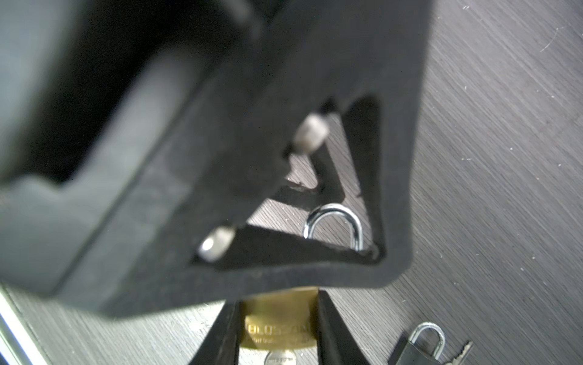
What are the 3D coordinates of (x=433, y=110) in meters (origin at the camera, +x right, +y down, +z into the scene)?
(0.146, -0.065, 0.192)

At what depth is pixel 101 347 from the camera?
17.9cm

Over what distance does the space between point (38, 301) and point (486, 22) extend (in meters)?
0.486

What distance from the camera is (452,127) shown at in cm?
19.0

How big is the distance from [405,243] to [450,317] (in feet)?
0.606

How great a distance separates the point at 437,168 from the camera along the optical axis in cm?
18.7

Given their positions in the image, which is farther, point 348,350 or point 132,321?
point 132,321

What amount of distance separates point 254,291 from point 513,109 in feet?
0.924

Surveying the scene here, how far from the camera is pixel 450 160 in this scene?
18.8 centimetres

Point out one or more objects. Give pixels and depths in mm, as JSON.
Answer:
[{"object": "black padlock", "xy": [421, 347], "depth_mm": 174}, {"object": "key", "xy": [465, 353], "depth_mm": 174}]

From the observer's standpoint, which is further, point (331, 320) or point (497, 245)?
point (497, 245)

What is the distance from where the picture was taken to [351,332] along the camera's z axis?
0.578ft

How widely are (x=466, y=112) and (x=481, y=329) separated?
18.0 cm

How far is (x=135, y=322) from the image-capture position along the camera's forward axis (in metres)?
0.181

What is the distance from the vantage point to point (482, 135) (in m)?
0.189

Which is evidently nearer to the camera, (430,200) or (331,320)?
(331,320)

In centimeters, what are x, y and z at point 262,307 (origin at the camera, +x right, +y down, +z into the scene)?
(-0.7, 4.7, 8.4)

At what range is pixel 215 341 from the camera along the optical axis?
0.064 metres
